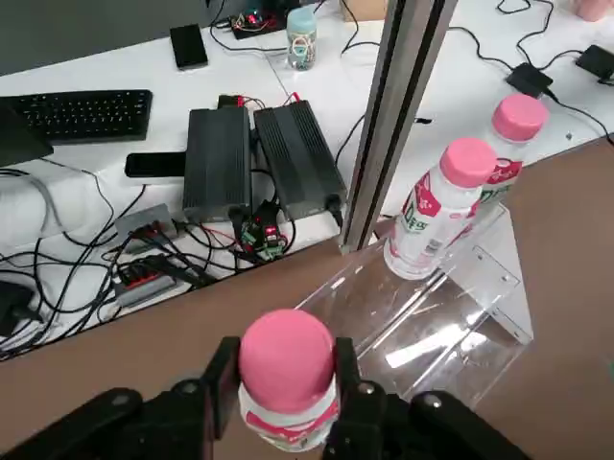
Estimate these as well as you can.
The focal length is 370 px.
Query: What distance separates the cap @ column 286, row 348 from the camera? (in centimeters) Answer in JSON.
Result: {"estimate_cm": 14.2}
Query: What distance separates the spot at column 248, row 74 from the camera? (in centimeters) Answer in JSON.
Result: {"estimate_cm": 91.2}
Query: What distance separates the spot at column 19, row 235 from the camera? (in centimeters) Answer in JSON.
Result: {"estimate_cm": 69.4}
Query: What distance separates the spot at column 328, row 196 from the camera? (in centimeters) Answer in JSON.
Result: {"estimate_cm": 68.5}
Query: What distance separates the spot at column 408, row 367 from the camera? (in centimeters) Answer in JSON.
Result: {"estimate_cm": 58.0}
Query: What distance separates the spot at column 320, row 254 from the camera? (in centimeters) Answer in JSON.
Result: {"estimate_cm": 67.9}
